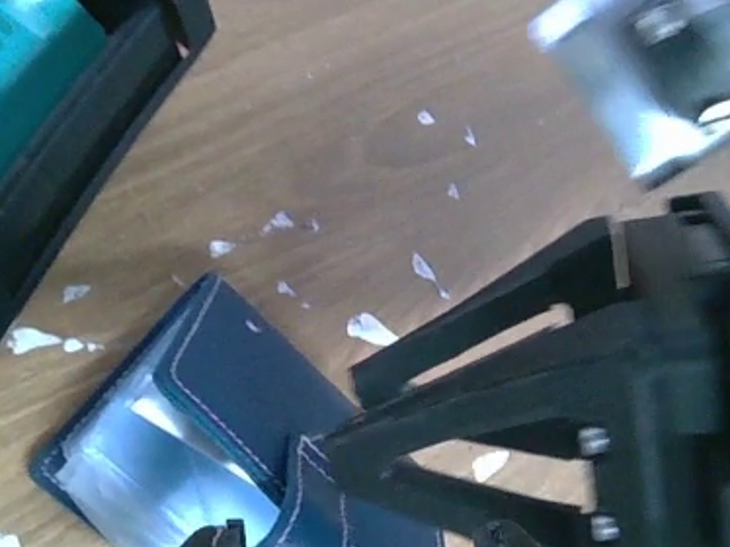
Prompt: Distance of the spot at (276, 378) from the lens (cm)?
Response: approximately 22.2 centimetres

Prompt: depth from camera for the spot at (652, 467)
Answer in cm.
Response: approximately 14.1 centimetres

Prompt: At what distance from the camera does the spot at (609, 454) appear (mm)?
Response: approximately 145 millimetres

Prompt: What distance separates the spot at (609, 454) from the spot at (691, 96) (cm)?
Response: approximately 6.7 centimetres

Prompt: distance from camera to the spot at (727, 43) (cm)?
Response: approximately 12.9 centimetres

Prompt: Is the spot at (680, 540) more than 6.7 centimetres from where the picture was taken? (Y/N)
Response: Y

